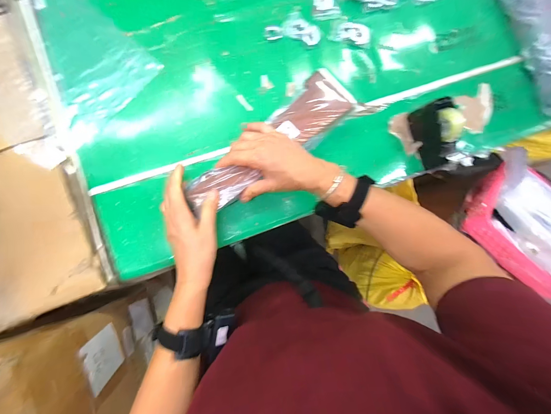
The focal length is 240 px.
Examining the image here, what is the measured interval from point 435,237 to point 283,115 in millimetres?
282

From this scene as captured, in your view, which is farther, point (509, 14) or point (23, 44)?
point (509, 14)

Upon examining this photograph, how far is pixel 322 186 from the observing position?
33.0 centimetres

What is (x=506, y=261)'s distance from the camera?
1.947 ft

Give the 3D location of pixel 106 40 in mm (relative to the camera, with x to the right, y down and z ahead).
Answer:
(-288, -283, 405)

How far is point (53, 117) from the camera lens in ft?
1.280

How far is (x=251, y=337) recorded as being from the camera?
284mm

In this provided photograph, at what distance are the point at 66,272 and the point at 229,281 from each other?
28.2 cm

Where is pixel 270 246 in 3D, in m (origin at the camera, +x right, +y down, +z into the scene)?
(-0.011, 0.089, 0.531)

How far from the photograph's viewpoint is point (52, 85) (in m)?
0.394

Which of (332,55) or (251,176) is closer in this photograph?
(251,176)

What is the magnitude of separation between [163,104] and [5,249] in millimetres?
330

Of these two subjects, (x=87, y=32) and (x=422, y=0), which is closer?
(x=87, y=32)

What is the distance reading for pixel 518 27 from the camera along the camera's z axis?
18.21 inches

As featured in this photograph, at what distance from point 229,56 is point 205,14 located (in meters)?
0.085

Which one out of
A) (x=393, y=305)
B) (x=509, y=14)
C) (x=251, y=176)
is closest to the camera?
(x=251, y=176)

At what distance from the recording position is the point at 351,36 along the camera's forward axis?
17.49 inches

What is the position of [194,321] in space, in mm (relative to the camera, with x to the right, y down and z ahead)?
(-107, 151, 314)

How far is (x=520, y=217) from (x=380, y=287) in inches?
16.42

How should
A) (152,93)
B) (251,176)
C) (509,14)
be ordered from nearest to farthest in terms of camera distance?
(251,176), (152,93), (509,14)

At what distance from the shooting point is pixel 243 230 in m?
0.411

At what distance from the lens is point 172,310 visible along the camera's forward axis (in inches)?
12.25

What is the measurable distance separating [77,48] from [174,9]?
7.00 inches
